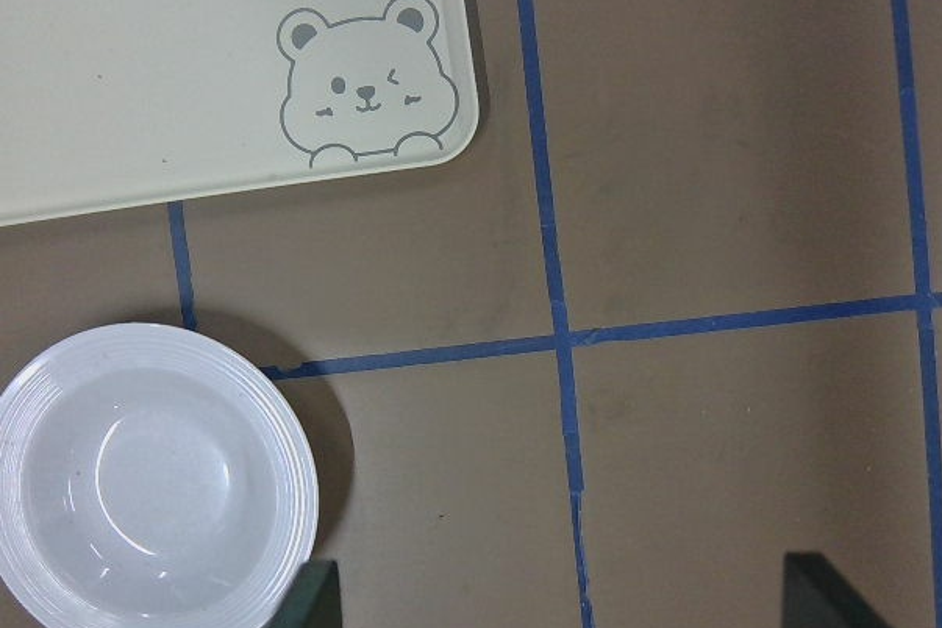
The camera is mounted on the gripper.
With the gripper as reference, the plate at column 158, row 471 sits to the left.
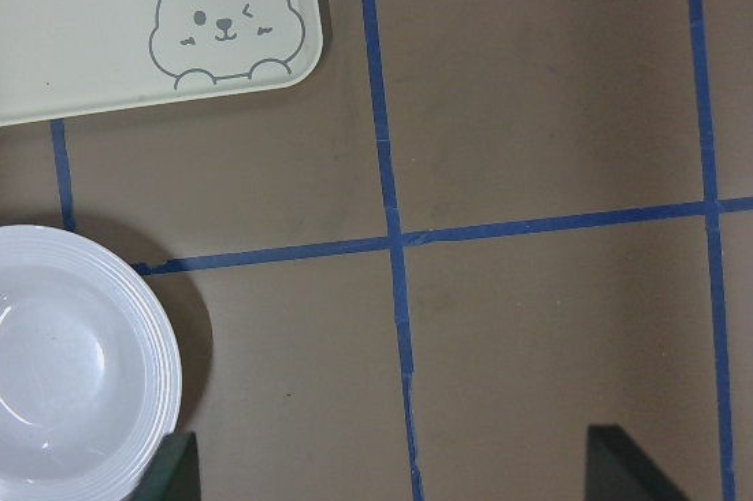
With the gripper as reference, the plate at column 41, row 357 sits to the left.
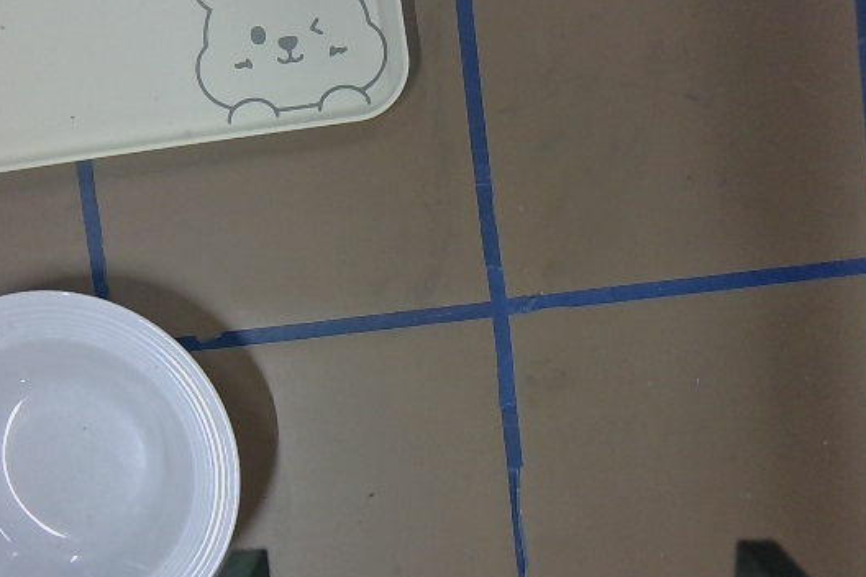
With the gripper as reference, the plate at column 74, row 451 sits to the left.
